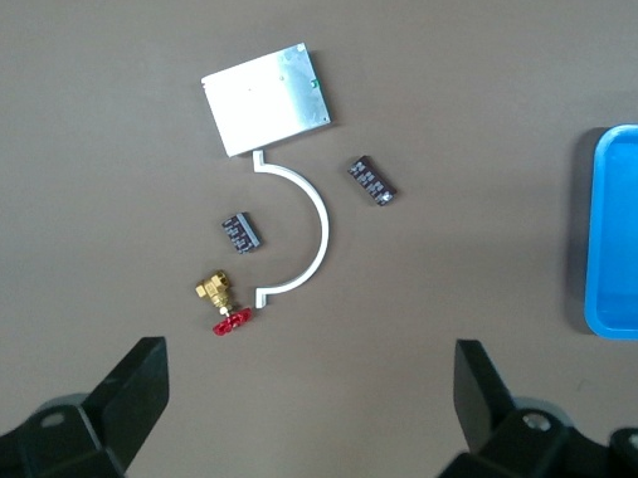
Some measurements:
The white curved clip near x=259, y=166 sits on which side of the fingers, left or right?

Left.

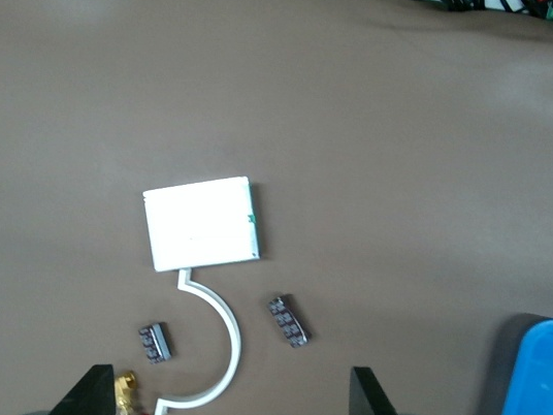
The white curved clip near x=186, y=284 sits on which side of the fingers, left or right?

Left.

